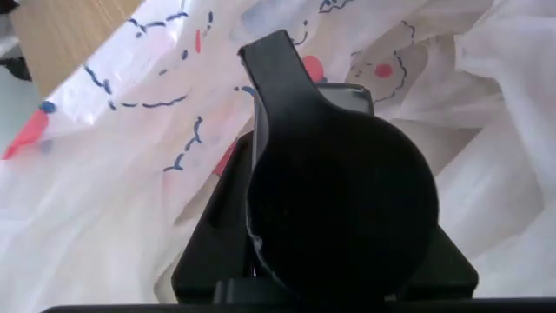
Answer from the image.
Q: How far into the scene is pixel (399,37), counting from the camera in cm? Just the number.
A: 18.6
Q: Please compare pixel (435,56) and pixel (219,247) and say which is nearer to the camera.
A: pixel (219,247)
Q: Length of the straight line joining pixel (43,112) and pixel (407,18) in cm? Just the number.
A: 20.0
Q: am i right that pixel (43,112) is further from camera than pixel (407,18)
A: No.
Q: How far does pixel (435,56) sit from pixel (399,37) in cm? Just the number.
A: 2.6
Q: From this vantage point, how far off is pixel (369,52) in cm? Just the number.
A: 19.5
Q: Judging from the image, how far is pixel (219,247) from pixel (212,149) in cm? Just the number.
A: 11.9
Q: From where this photo was taken, how far away is pixel (212,149) in cm? Just the number.
A: 18.7
